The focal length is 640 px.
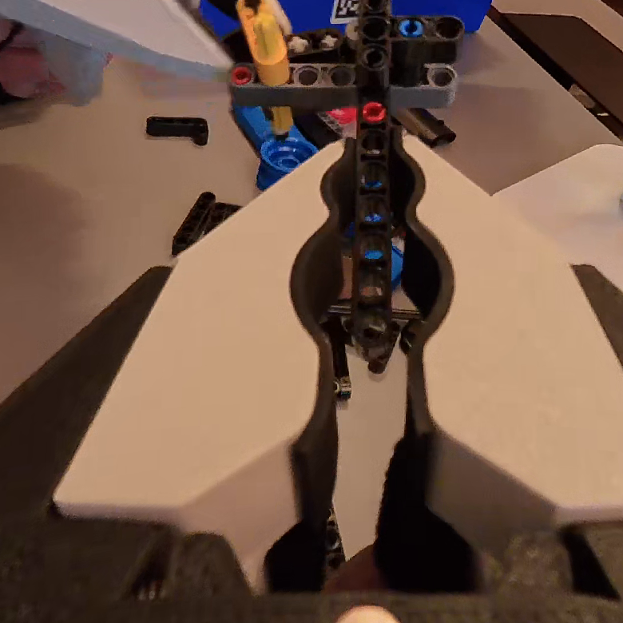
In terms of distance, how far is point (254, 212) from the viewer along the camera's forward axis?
0.10 m

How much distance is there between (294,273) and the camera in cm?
9.3

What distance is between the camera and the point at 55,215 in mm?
295

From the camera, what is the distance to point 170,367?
0.08m

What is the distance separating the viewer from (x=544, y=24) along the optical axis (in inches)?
21.14
